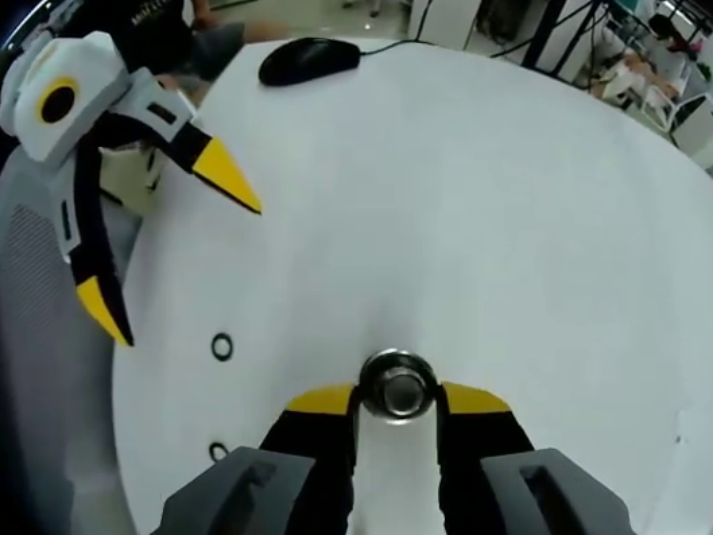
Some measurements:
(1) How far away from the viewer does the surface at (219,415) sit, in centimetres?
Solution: The camera is 16 cm from the surface at (219,415).
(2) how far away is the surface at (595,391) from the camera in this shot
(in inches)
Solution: Approximately 6 in.
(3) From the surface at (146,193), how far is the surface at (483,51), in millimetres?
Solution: Best guess: 2010 mm.
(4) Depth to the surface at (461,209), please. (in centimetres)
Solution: Roughly 20 cm from the viewpoint.
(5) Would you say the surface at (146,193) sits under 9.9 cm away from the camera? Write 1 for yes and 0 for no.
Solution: 0
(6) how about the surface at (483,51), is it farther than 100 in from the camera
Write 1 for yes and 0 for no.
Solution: 0
